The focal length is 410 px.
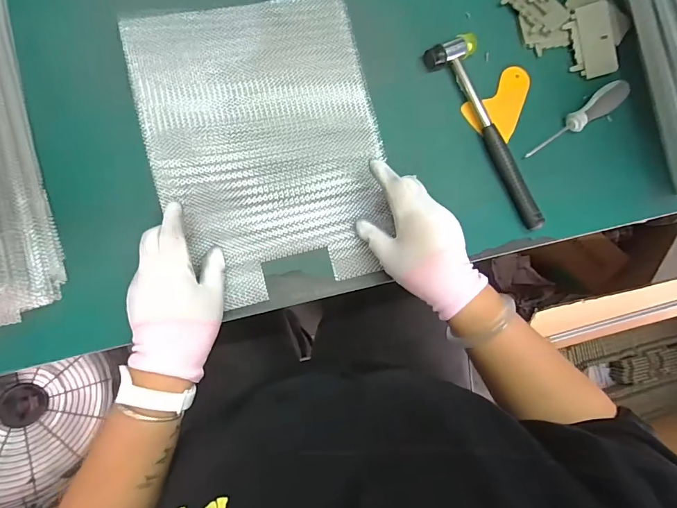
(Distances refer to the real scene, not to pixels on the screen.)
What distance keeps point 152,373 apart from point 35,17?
0.388m

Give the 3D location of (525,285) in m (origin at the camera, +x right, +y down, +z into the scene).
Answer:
(0.562, 0.095, 1.226)

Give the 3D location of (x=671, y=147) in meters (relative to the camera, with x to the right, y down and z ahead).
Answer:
(0.388, -0.124, 0.476)

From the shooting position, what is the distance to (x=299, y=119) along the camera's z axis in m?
0.468

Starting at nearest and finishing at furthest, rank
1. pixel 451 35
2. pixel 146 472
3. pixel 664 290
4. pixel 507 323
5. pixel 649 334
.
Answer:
pixel 146 472 < pixel 507 323 < pixel 451 35 < pixel 664 290 < pixel 649 334

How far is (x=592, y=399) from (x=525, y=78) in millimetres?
372

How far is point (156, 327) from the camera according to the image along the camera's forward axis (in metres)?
0.365

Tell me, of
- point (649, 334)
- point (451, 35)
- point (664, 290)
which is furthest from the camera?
point (649, 334)

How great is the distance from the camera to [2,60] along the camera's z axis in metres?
0.409

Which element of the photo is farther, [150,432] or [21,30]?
[21,30]

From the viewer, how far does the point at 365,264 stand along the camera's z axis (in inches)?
17.79

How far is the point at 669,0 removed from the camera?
434 mm

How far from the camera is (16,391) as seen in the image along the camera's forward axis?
0.781 m

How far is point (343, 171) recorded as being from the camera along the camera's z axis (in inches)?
18.31

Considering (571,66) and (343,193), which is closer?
(343,193)

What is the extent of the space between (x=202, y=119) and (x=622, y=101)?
0.503 meters

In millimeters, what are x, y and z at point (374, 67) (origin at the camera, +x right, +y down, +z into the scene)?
(46, -237, 520)

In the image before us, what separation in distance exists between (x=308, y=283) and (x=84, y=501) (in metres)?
0.271

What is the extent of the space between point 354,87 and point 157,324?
329mm

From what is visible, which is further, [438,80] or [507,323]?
[438,80]

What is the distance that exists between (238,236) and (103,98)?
0.231 m

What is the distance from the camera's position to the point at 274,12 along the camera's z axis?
18.17 inches

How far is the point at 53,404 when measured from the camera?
81.7 centimetres
